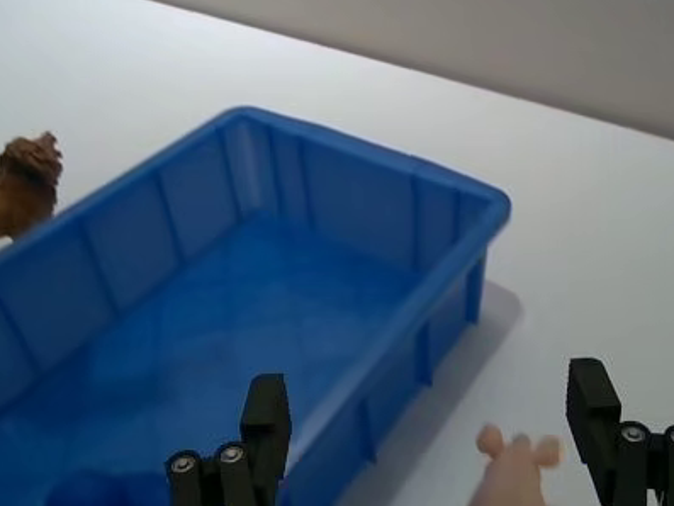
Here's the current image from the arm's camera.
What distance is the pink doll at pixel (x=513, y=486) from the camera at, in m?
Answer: 0.232m
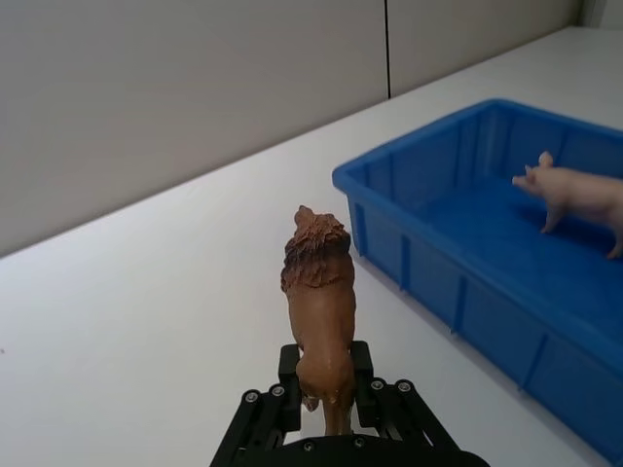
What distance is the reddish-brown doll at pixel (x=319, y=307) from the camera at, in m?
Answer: 0.161m
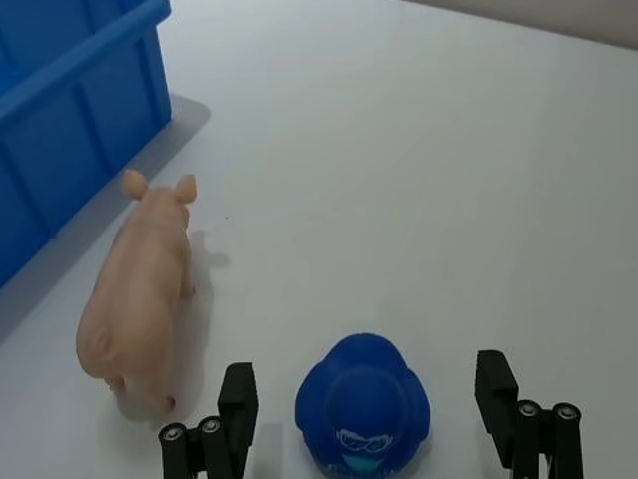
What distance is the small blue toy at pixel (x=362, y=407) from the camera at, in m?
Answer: 0.158m
